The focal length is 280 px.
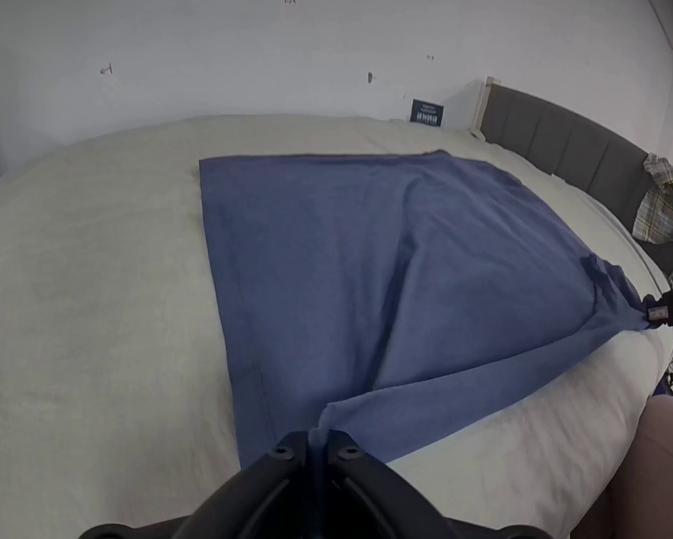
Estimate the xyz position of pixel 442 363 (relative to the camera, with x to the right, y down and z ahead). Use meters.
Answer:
(0.074, 0.062, 0.178)

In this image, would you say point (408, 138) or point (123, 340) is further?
point (408, 138)

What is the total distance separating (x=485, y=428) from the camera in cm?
15.2

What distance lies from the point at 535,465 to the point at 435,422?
89mm

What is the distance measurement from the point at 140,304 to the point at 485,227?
39.0 centimetres

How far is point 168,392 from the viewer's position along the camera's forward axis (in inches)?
5.27

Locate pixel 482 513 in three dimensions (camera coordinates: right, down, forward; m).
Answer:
(0.089, 0.134, 0.107)

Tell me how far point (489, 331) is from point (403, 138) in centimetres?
69.3

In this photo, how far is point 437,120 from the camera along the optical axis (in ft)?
3.930

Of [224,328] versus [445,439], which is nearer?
[445,439]

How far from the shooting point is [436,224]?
1.074ft

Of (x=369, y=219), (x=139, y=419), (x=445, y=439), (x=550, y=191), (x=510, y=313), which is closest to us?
(x=139, y=419)

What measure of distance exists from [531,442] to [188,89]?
3.916ft

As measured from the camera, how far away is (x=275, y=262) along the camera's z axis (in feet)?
0.770

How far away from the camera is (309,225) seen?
0.285 metres

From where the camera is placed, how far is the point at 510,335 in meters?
0.210

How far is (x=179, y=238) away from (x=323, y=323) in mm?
166

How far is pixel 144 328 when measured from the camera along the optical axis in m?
0.164

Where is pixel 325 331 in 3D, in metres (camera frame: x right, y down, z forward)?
(-0.007, 0.042, 0.188)

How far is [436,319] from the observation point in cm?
20.7

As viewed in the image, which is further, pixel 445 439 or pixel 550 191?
pixel 550 191

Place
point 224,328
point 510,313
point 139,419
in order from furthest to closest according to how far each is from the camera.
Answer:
point 510,313
point 224,328
point 139,419

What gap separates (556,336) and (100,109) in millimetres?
1324
